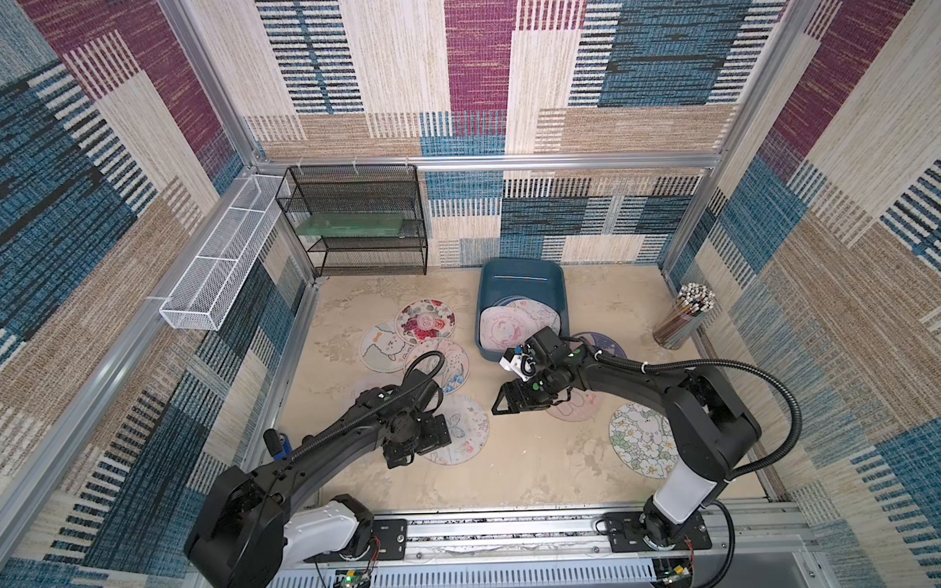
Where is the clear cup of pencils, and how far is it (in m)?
(693, 298), 0.903 m
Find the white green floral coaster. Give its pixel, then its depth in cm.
(627, 429), 89.1 cm
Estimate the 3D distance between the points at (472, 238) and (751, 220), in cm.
73.2
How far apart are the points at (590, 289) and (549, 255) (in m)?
0.178
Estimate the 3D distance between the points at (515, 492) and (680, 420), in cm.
45.3
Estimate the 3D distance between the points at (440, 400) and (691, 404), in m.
0.414
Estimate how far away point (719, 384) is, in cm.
49.7
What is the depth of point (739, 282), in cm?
93.5
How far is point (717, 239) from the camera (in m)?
1.017
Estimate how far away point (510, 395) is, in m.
0.784
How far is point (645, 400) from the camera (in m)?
0.556
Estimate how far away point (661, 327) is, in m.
1.028
